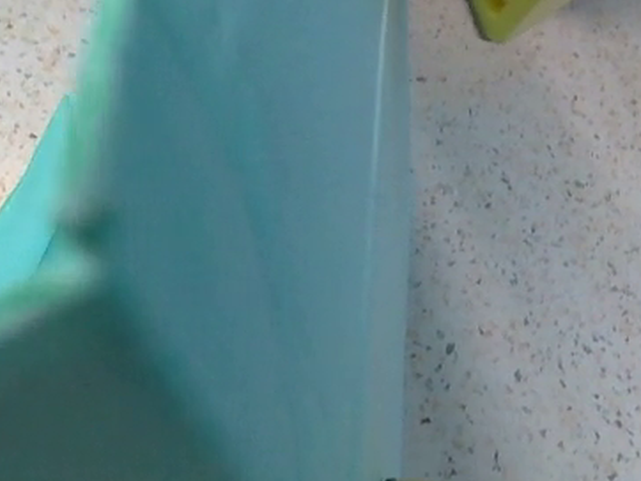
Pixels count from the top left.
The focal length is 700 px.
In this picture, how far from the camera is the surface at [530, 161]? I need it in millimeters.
308 mm.
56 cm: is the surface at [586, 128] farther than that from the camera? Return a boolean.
False
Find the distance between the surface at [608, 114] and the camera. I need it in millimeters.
346 mm.
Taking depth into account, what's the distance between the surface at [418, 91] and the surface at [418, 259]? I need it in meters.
0.093 m.
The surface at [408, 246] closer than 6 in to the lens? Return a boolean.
False
